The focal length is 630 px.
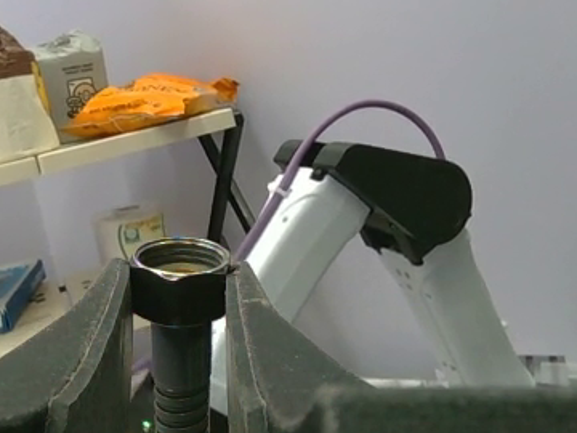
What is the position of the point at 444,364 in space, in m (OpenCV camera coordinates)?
(0.135, 0.130, 0.574)

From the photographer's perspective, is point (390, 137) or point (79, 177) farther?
point (79, 177)

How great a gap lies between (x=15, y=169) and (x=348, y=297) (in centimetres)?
54.8

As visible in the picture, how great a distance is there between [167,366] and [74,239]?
1.027 metres

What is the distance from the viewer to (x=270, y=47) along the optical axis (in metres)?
0.896

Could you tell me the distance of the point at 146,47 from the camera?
3.141 feet

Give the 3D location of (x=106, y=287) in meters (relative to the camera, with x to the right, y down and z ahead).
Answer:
(-0.037, 0.014, 0.123)

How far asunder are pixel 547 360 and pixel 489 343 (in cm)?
41.4

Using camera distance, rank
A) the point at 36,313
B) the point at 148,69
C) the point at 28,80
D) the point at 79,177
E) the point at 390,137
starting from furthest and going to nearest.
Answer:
the point at 79,177 > the point at 148,69 > the point at 390,137 > the point at 36,313 > the point at 28,80

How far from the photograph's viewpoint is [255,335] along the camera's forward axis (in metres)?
0.101

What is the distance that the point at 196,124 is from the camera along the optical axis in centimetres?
71.0

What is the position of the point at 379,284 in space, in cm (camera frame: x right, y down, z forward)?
(13.2, 10.1, 96.7)

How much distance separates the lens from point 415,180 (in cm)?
46.3

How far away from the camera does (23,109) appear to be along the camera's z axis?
0.639m

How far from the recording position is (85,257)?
1.103m

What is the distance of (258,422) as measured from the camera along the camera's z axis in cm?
6.5

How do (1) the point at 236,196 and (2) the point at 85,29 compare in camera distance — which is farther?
(2) the point at 85,29

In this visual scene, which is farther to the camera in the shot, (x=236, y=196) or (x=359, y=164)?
(x=236, y=196)

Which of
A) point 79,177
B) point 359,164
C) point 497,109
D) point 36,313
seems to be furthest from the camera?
point 79,177

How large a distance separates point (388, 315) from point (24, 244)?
0.631 metres

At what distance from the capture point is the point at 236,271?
5.45 inches

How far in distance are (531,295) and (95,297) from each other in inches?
33.94

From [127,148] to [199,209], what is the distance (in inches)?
12.75
